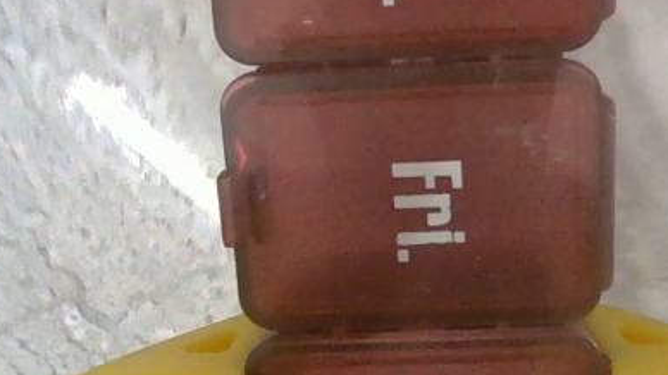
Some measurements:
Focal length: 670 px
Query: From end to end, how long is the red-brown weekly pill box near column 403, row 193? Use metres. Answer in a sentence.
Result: The maximum extent of the red-brown weekly pill box near column 403, row 193 is roughly 0.040 metres.
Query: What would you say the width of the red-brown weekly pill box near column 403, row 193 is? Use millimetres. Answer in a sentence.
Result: The red-brown weekly pill box near column 403, row 193 is roughly 28 millimetres across.
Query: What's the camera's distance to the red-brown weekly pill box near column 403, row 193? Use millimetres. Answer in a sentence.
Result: In camera coordinates, the red-brown weekly pill box near column 403, row 193 has a depth of 68 millimetres.
